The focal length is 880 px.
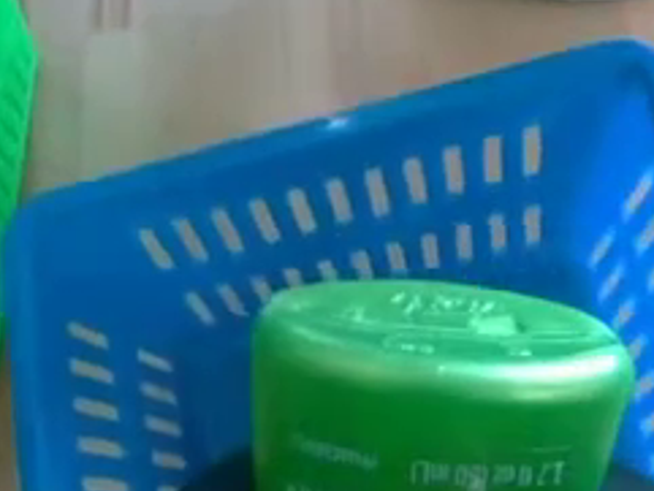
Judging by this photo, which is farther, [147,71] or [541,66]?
[147,71]

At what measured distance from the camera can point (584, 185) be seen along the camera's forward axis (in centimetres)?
16.2

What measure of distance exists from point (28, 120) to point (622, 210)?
149mm

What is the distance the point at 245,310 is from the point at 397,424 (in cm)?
10.5

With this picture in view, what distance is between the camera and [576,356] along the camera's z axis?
0.081 m

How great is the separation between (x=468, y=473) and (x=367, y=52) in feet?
0.516

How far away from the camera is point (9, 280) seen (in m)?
0.150

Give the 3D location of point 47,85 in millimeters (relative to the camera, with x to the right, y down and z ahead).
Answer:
(-72, -41, 233)

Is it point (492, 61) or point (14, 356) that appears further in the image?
point (492, 61)

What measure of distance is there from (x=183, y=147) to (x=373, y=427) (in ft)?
0.497

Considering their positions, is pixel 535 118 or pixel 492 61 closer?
pixel 535 118

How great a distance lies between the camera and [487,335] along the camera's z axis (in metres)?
0.085

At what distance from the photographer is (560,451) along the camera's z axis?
79 millimetres

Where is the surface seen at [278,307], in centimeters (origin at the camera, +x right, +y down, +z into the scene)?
(-0.5, 0.6, 8.9)

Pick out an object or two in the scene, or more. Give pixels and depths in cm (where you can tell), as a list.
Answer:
- blue mesh basket [128, 351]
- small bright green bottle [430, 416]: 7.7 cm

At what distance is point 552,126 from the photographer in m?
0.153

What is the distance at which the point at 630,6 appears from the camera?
212mm

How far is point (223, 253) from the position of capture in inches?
6.53
